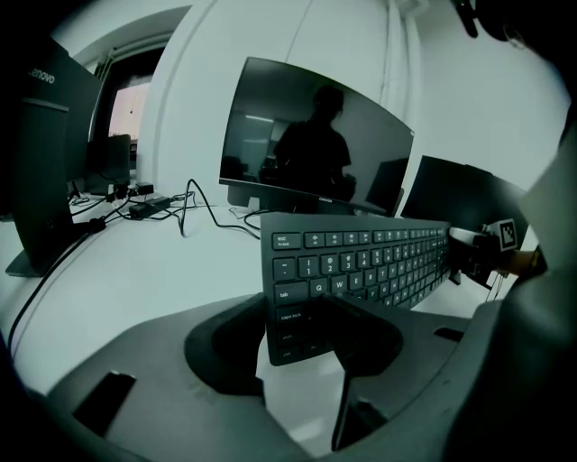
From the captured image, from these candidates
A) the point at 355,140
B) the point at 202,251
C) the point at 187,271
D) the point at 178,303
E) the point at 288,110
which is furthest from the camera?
the point at 355,140

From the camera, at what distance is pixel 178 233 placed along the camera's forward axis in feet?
0.846

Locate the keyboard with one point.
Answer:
(361,263)

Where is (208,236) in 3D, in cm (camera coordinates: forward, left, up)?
(28.0, 18.5, -1.5)

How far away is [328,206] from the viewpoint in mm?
537

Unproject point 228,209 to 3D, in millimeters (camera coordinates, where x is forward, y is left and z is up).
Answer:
(447, 217, 71)

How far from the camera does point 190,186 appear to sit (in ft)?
1.520

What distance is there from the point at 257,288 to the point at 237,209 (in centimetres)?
34.2

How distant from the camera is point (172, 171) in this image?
1.428 feet

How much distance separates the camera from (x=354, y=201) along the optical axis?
0.425 meters

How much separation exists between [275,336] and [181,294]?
0.143m

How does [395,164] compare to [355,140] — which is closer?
[355,140]

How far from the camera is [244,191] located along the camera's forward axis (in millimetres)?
442

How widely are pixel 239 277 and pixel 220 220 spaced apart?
227 millimetres

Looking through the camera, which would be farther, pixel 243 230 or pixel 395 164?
pixel 395 164

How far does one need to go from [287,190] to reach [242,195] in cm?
17.1

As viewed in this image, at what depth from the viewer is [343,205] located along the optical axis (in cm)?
42.3

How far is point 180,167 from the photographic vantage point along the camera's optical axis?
17.27 inches
